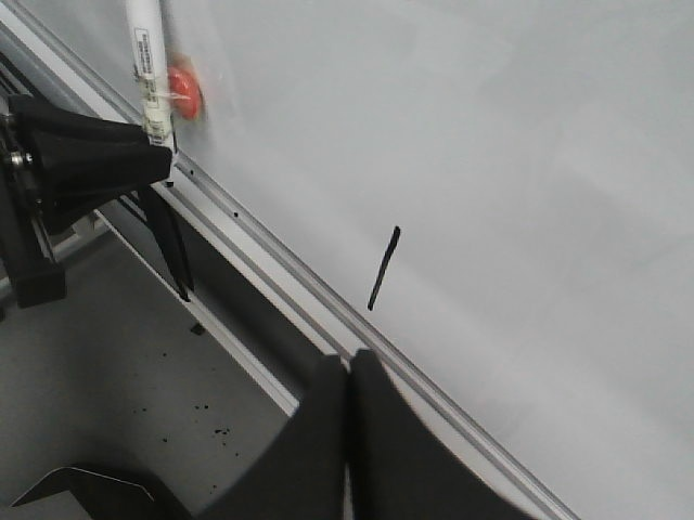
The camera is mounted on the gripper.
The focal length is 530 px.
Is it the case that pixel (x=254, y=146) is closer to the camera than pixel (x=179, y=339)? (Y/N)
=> Y
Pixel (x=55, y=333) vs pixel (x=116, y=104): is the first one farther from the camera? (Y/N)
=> Y
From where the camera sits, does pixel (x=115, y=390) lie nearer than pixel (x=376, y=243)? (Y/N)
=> N
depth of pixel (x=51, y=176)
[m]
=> 0.245 meters
